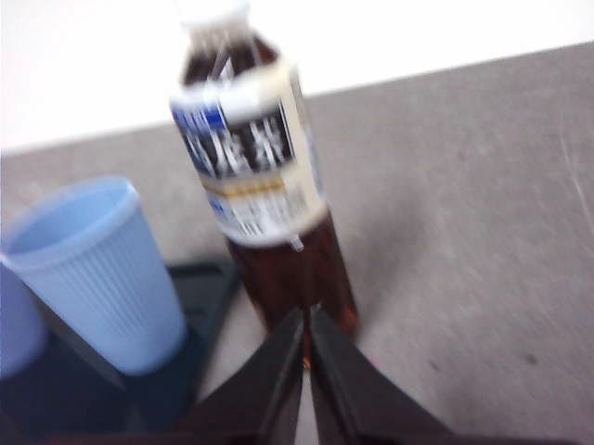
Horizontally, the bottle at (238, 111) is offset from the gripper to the left.
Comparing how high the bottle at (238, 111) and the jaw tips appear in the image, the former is higher.
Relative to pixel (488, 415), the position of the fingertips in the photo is higher.
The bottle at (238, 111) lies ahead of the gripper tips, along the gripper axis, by 8 centimeters.
